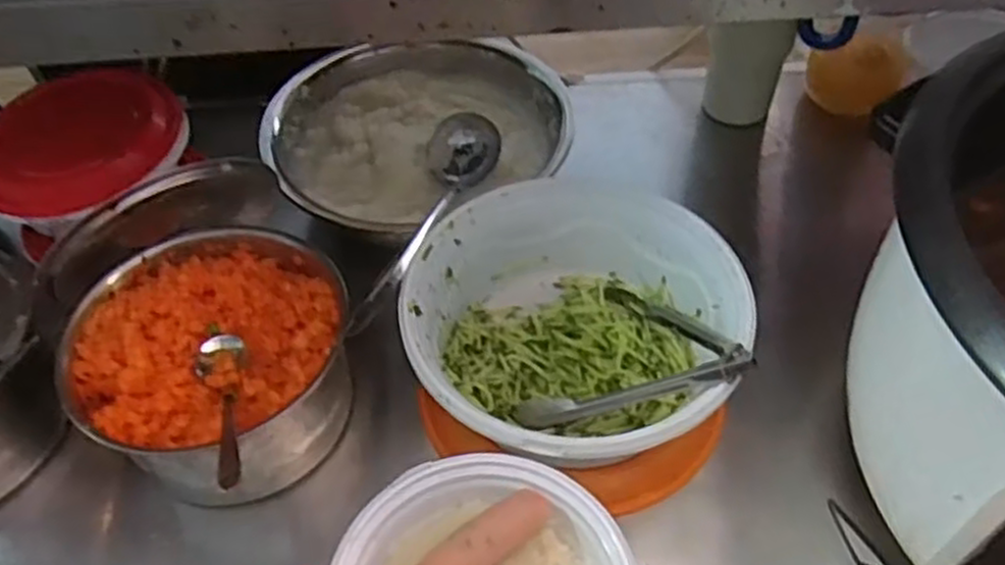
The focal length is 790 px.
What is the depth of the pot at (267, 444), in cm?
58.8
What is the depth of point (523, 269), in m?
0.537
